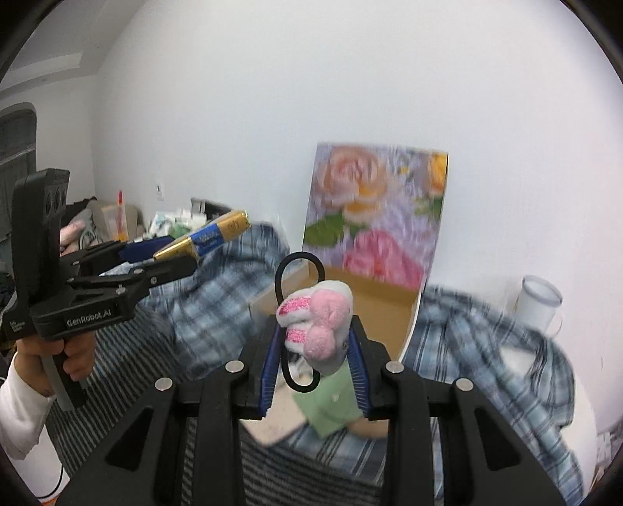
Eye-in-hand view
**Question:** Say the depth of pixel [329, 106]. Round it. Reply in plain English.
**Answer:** Pixel [329, 106] is at a depth of 19 inches.

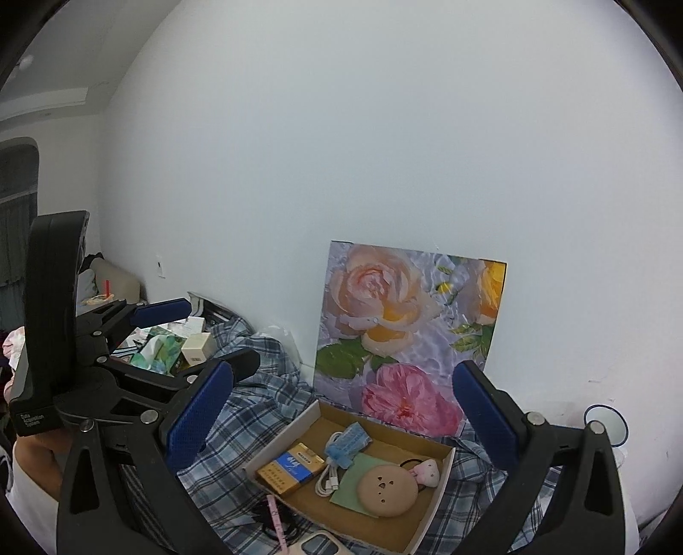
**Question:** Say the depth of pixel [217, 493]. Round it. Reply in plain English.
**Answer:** Pixel [217, 493] is at a depth of 10 inches.

